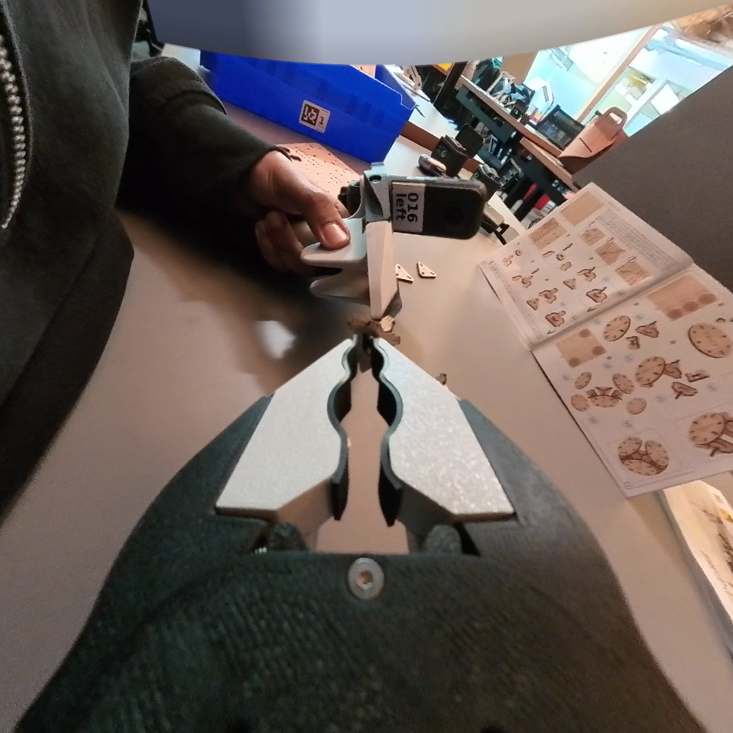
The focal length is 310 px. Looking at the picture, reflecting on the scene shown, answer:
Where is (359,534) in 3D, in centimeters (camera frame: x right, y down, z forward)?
(-0.4, 9.4, 17.2)

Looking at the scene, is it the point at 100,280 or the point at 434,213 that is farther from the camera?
the point at 434,213

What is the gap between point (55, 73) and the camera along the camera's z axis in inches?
4.78

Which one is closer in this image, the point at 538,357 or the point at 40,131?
the point at 40,131

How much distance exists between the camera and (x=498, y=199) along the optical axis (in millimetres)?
808

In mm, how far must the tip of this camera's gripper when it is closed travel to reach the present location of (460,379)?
173

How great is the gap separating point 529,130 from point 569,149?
32.9 centimetres

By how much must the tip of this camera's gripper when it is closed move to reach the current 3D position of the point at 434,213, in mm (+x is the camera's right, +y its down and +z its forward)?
(59, -118, 114)

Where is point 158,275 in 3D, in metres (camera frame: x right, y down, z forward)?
(-0.144, -0.063, 0.213)

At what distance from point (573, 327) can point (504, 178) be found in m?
0.52

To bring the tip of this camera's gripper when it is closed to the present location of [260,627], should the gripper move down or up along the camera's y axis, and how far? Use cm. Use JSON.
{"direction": "down", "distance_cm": 5.2}

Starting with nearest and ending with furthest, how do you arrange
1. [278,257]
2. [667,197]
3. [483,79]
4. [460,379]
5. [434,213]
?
[278,257] < [434,213] < [460,379] < [667,197] < [483,79]

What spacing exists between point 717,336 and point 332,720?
42.1 cm

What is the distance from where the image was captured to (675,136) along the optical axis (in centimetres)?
37.8

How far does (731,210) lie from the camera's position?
32.2 cm

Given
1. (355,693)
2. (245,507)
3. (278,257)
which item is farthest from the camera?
(278,257)

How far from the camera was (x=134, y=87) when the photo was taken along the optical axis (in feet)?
0.69

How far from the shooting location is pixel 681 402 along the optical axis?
29.2 cm

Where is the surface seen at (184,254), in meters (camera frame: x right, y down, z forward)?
(-0.138, -0.085, 0.234)

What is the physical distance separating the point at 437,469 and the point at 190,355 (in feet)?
0.57

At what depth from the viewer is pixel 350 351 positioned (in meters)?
0.12

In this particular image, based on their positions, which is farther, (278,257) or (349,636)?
(278,257)

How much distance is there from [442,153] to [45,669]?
35.60 inches

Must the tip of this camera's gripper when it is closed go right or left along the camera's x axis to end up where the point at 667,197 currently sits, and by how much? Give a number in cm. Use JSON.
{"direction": "right", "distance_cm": 35.5}

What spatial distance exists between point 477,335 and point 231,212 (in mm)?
277

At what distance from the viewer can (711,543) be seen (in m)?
0.31

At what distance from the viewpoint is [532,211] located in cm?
317.9
